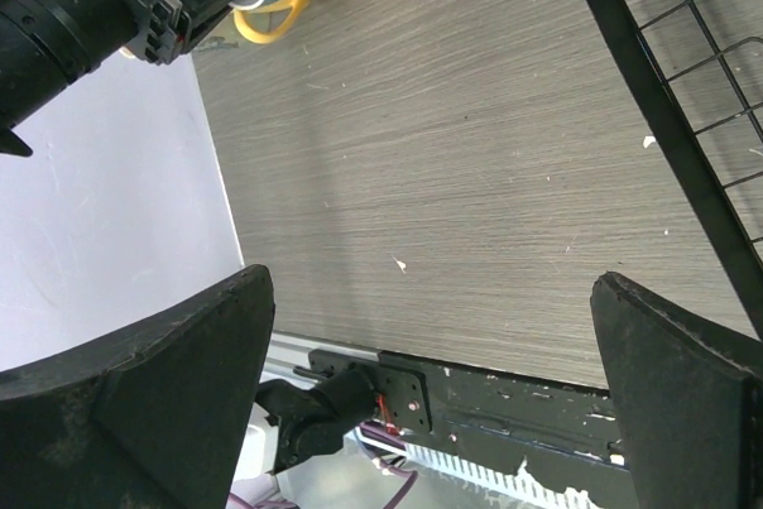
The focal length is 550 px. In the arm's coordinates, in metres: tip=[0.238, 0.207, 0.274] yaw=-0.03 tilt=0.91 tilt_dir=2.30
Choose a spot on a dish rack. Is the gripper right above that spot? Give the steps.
Dish rack: pixel (671, 133)
Where the gripper would land: (680, 174)
Offset right in the image ≈ -0.011 m
Offset up in the image ≈ 0.021 m
Image right, in the arm's axes = (cos(yaw), sin(yaw)) = (cos(-0.03), sin(-0.03)) = (1.000, -0.030)
Image up, in the arm's axes = (-sin(yaw), cos(yaw)) = (0.030, 1.000)
Move = offset right × image right + offset up × image up = -0.011 × (1.000, -0.030) + 0.021 × (0.030, 1.000) = (-0.010, 0.021) m
New position = tip + move = (0.238, 0.207) + (-0.010, 0.021) = (0.228, 0.228) m
Distance to move = √((-0.010)² + 0.021²) = 0.023 m
Lined up (within 0.02 m)? 0.023 ≥ 0.02, so no
